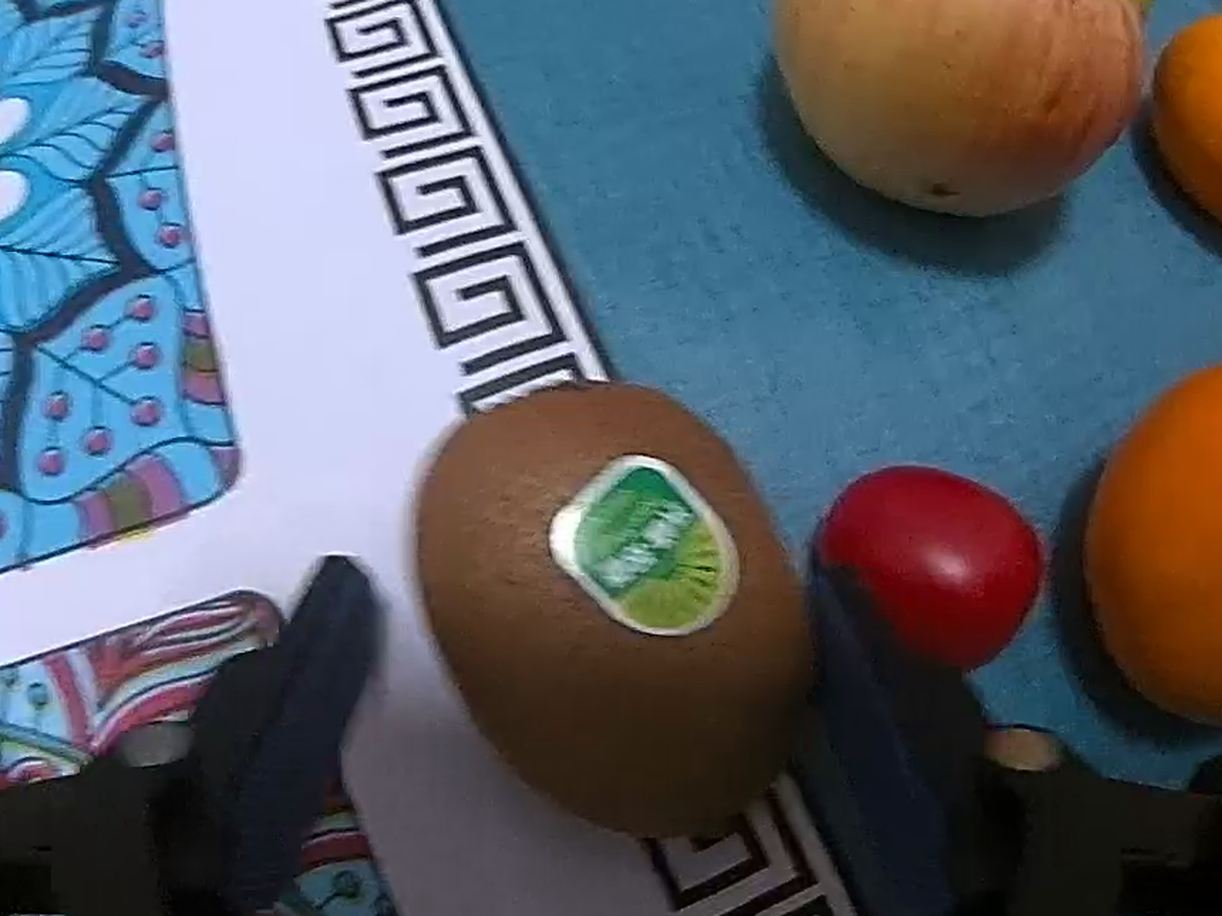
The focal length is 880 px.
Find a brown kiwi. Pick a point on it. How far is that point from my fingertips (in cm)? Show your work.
Where the fingertips would meet: at (588, 583), depth ~ 13.1 cm
Brown kiwi: at (609, 603), depth ~ 9.8 cm
Forward = object depth - fingertip depth = 9.8 - 13.1 = -3.3 cm
Right of the fingertips ~ 0.2 cm
Down from the fingertips ~ -0.6 cm
Total distance = sqrt(forward**2 + right**2 + down**2) = sqrt((-3.3)**2 + 0.2**2 + (-0.6)**2) = 3.4 cm
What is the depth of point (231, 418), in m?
0.14
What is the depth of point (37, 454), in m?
0.13
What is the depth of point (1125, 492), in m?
0.12
